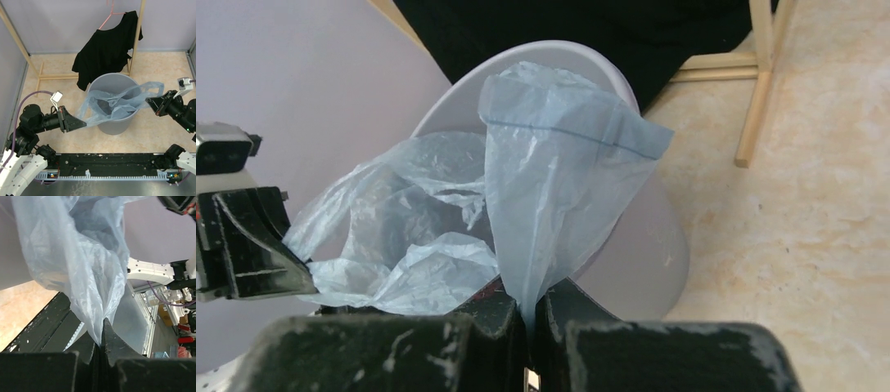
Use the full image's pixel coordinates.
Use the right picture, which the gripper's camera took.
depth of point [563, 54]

28.4 cm.

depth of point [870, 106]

38.6 cm.

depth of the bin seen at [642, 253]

29.5 cm.

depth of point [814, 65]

43.6 cm.

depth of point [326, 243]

30.8 cm.

